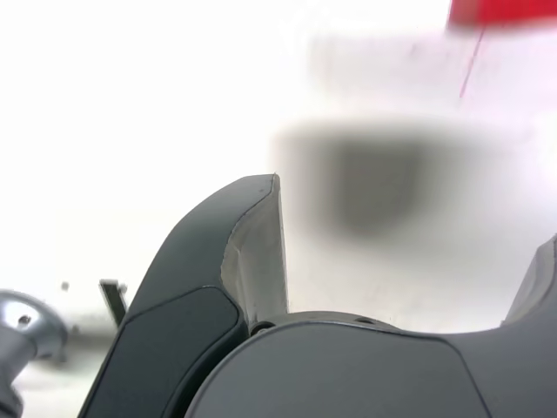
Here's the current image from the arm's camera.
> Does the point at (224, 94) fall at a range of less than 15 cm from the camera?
No
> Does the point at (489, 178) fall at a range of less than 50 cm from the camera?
Yes
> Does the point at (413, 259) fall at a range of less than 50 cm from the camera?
Yes
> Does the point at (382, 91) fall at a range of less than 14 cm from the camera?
No
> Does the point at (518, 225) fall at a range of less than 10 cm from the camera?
No
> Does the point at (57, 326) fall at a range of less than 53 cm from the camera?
Yes
